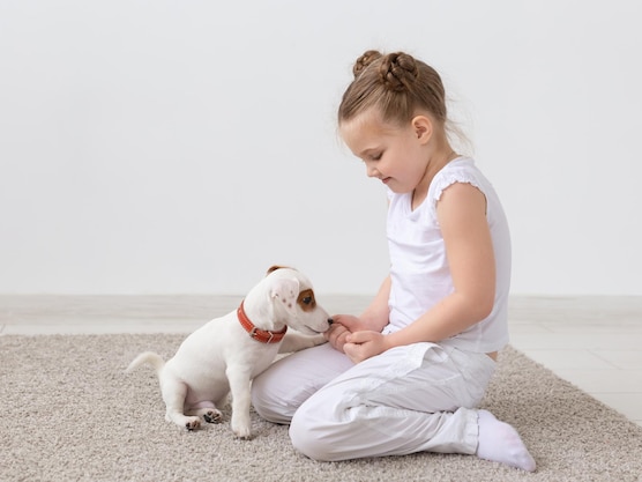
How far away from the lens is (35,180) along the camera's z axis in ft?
8.28

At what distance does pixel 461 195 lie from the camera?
1.35m

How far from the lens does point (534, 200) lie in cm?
268

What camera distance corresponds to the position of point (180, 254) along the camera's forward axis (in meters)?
2.59

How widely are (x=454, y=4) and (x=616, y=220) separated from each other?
784 mm

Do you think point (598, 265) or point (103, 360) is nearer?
point (103, 360)

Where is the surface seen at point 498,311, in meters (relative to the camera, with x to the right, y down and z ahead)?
(0.28, 0.11, 1.46)

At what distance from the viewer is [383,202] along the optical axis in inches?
103

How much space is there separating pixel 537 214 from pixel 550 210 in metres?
0.04

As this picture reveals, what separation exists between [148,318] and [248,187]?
457 mm

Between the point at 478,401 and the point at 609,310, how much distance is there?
53.3 inches

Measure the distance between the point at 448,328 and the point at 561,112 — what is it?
1.48m

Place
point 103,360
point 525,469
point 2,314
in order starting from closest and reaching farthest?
point 525,469
point 103,360
point 2,314

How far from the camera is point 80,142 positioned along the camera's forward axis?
8.31 feet

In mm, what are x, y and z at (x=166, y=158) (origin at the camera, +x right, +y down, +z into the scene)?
(-427, -227, 2556)

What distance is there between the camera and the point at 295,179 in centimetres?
260

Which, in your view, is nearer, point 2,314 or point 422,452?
point 422,452

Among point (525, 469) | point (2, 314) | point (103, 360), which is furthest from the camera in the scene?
point (2, 314)

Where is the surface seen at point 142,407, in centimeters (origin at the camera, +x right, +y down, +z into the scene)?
(-30, 28, 158)

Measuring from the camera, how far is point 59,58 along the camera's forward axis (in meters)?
2.50

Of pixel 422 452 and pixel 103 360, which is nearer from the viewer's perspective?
pixel 422 452

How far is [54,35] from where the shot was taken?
249 cm

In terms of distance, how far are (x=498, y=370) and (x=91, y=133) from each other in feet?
4.27
